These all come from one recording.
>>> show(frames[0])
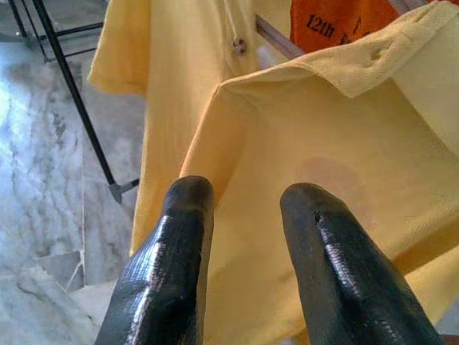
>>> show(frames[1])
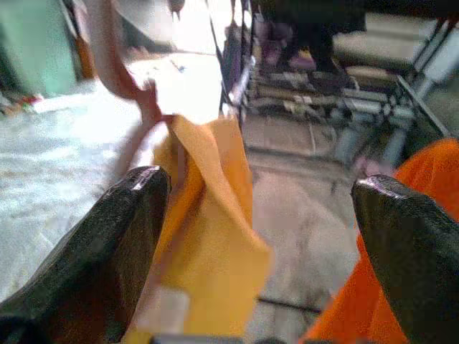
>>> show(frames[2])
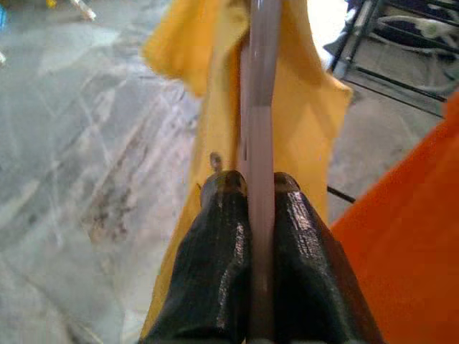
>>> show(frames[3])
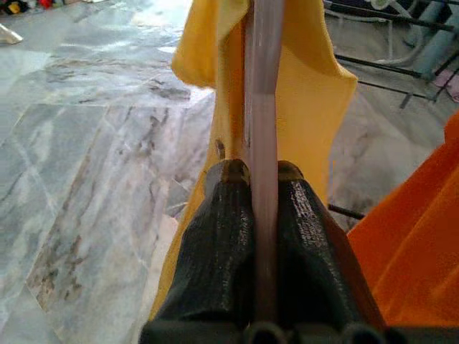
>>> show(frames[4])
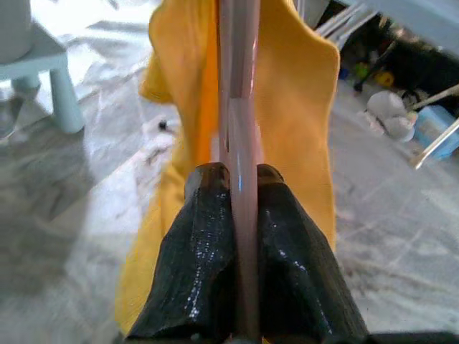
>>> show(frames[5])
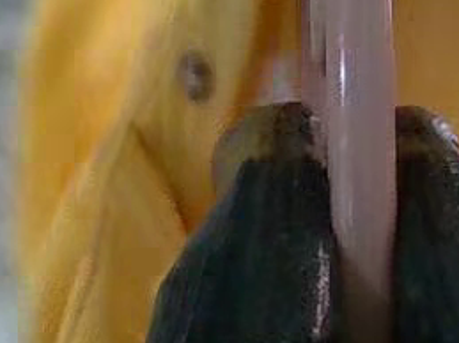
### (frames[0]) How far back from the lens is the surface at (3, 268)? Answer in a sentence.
The camera is 765 mm from the surface at (3, 268).

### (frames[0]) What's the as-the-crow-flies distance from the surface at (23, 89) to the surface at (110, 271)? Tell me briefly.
744 mm or so.

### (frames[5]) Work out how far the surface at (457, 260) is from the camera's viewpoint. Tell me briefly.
Roughly 60 mm.

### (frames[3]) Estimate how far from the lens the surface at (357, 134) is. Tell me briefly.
Around 1068 mm.

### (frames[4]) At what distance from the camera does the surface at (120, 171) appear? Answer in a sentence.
I'd estimate 937 mm.

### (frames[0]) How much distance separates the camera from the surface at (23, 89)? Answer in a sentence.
It's about 1115 mm away.

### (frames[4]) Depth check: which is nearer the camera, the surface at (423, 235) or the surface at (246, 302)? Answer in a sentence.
The surface at (246, 302) is closer to the camera.

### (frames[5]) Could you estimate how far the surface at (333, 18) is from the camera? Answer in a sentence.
The depth is 75 mm.

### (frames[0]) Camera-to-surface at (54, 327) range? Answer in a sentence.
It's about 703 mm away.

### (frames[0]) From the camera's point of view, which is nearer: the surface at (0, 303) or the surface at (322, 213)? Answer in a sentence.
The surface at (322, 213) is closer.

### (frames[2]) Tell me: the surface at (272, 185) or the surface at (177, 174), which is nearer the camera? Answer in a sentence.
The surface at (272, 185) is the nearer one.

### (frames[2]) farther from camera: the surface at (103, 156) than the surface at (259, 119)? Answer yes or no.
Yes

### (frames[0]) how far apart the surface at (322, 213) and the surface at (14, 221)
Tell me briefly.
roughly 965 mm

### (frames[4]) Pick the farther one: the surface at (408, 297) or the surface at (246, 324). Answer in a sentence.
It's the surface at (408, 297).

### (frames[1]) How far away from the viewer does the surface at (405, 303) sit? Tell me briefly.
Roughly 76 mm.

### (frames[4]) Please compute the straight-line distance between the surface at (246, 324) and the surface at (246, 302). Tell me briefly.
About 5 mm apart.

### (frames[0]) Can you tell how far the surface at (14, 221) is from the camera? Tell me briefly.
Roughly 837 mm.

